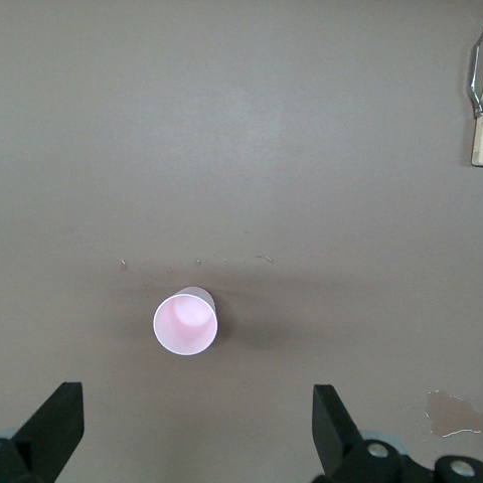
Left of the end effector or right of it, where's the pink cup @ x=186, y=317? My answer: left.
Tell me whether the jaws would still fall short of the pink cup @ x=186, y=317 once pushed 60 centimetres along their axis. No.
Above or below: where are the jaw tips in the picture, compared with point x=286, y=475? In the picture, the jaw tips are above point x=286, y=475.
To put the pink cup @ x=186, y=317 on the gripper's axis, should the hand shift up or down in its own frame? You'd move down.
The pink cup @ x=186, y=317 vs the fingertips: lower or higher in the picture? The pink cup @ x=186, y=317 is higher in the picture.
